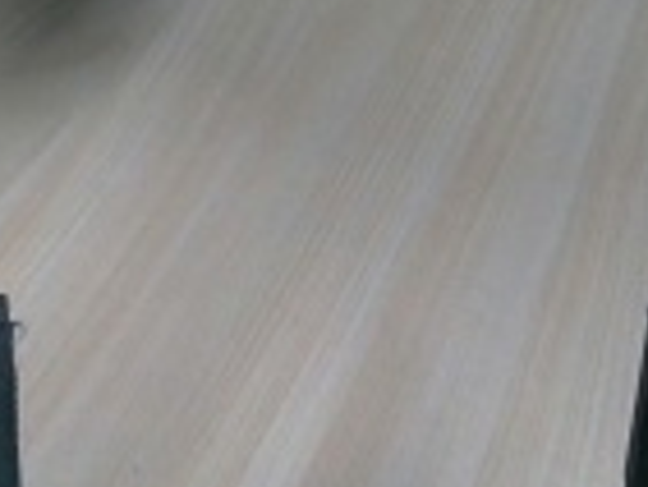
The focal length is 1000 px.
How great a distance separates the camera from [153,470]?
0.623 feet

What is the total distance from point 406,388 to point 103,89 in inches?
4.53

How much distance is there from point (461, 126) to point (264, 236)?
65 mm

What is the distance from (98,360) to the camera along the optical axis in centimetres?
20.5

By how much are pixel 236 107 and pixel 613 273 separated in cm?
10.2

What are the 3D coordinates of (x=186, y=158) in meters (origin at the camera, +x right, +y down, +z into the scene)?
(-0.035, -0.021, 0.246)

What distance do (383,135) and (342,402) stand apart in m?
0.082

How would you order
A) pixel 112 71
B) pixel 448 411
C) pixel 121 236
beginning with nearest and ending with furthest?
pixel 448 411 < pixel 121 236 < pixel 112 71

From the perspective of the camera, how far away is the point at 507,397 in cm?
21.0

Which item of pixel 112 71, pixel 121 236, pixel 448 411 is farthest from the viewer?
pixel 112 71

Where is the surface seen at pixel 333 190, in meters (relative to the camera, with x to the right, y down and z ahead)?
(0.002, -0.013, 0.244)

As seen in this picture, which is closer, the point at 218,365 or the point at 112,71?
the point at 218,365

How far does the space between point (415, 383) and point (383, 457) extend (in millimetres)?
19

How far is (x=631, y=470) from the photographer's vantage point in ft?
0.370

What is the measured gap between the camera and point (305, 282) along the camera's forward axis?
225mm

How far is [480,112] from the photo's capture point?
26.8 centimetres

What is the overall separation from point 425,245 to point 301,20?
8.8cm

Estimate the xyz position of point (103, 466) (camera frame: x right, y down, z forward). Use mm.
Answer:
(-43, 43, 189)

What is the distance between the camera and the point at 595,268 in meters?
0.236

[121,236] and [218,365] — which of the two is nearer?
[218,365]

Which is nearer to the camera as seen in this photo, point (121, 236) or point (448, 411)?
point (448, 411)

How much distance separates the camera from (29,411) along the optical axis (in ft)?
0.641

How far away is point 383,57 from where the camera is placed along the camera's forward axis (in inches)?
11.01
